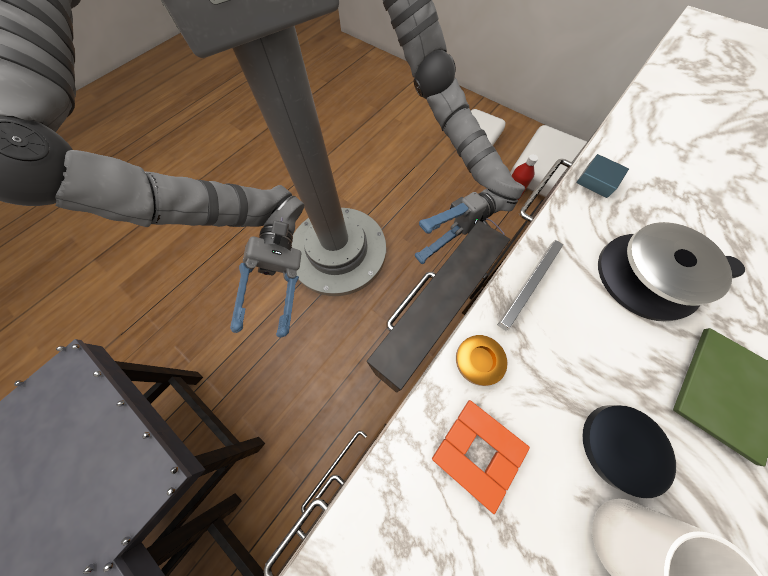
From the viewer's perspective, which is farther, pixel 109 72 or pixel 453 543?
pixel 109 72

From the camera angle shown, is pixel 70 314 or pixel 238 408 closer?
pixel 238 408

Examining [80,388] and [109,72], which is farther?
[109,72]

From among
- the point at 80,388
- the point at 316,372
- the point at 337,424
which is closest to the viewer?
the point at 80,388

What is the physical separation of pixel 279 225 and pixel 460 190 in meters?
1.48

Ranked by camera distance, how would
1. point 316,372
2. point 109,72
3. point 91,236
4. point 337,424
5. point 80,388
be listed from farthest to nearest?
point 109,72
point 91,236
point 316,372
point 337,424
point 80,388

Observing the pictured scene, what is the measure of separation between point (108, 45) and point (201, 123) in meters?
1.10

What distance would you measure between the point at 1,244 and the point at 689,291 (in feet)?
9.67

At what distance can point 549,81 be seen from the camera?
66.35 inches

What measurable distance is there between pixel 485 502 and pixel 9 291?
247.3cm

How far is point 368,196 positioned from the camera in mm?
1680

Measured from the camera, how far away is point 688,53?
64.7 centimetres

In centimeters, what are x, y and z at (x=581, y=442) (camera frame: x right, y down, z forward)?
(25.6, 20.0, 35.2)

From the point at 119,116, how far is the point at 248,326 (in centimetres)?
202.0

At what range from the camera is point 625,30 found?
4.400 ft

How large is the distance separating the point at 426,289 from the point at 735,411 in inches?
17.44

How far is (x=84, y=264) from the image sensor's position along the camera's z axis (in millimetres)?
1538

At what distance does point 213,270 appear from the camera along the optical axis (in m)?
1.51

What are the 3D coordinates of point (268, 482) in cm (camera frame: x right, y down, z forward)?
(-48.3, 81.3, 113.4)

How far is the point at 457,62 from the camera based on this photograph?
6.371 feet

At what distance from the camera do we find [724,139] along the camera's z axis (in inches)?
21.37

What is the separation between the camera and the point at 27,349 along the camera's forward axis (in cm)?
136.2

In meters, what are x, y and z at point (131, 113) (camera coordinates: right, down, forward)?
(-1.868, -1.291, 2.006)
